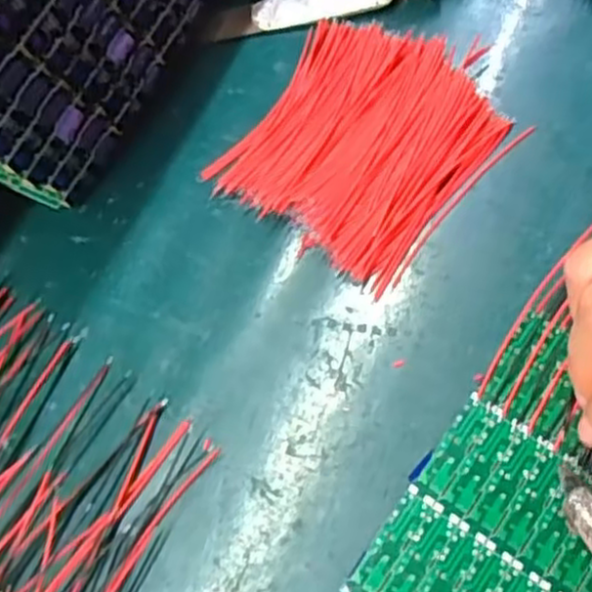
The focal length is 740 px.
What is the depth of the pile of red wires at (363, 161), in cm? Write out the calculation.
Endpoints: (483, 50), (323, 252)
Actual size ≈ 11.1 cm
Size in pixels = √((483 − 323)² + (252 − 50)²) = 258 px
Distance = focal length × actual size ÷ size in pixels = 740 × 11.1 ÷ 258 = 31.8 cm
